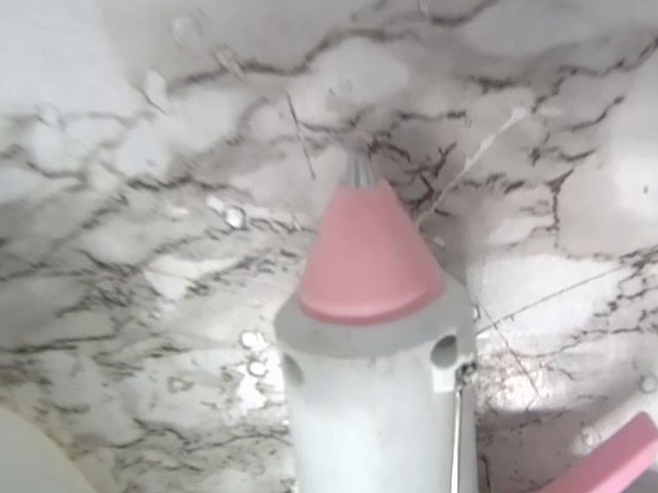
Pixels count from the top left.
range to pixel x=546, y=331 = 14cm
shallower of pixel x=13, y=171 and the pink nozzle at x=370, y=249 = the pink nozzle at x=370, y=249
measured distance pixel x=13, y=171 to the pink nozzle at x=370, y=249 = 10cm
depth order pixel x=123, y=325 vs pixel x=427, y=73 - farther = pixel x=123, y=325
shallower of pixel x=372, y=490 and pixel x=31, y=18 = pixel x=372, y=490
